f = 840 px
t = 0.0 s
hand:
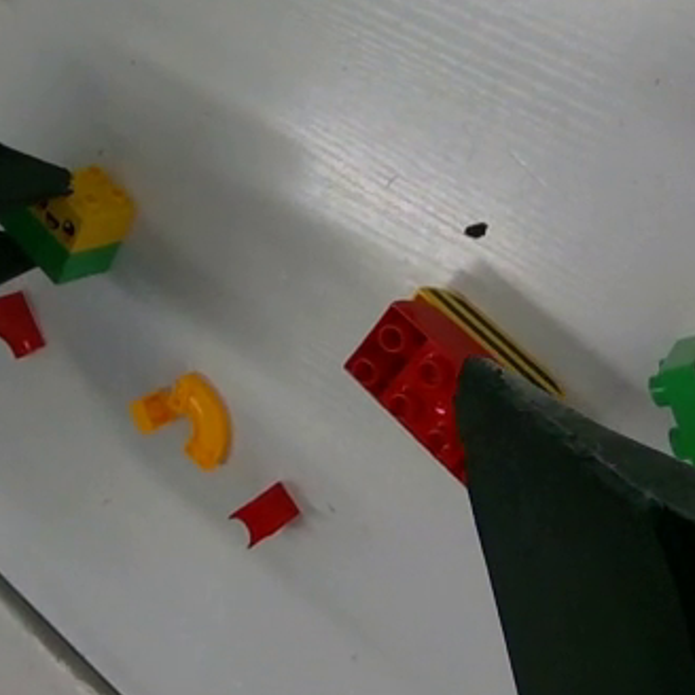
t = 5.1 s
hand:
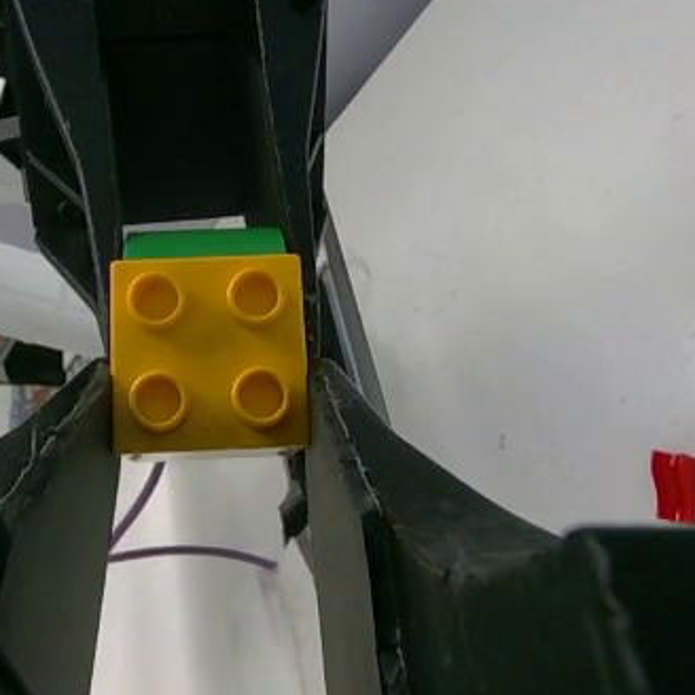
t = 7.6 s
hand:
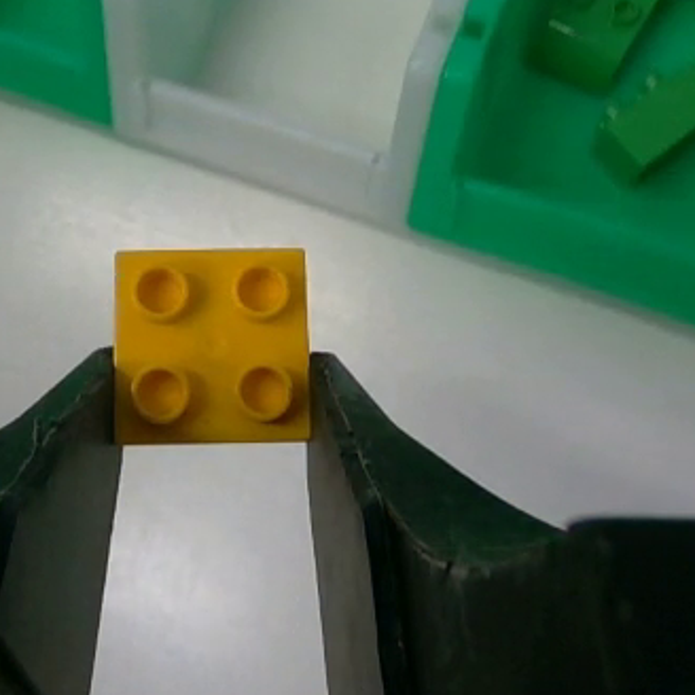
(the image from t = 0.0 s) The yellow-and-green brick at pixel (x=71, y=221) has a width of five centimetres.
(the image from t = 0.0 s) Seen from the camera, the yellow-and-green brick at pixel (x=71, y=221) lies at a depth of thirty-five centimetres.
